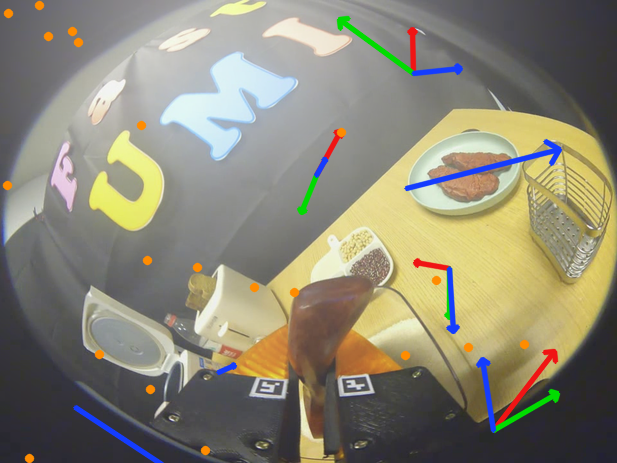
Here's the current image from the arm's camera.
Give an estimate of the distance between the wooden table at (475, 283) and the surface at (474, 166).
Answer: 198 millimetres
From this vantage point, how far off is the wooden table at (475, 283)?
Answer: 169 millimetres
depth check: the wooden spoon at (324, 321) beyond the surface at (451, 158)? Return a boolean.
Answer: false
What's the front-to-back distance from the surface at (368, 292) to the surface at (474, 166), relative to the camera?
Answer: 154 millimetres
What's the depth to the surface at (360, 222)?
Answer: 439 millimetres
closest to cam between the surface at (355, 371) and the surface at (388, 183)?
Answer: the surface at (355, 371)
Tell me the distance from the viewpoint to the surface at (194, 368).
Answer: 237 millimetres
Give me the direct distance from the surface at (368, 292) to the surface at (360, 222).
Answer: 383 millimetres
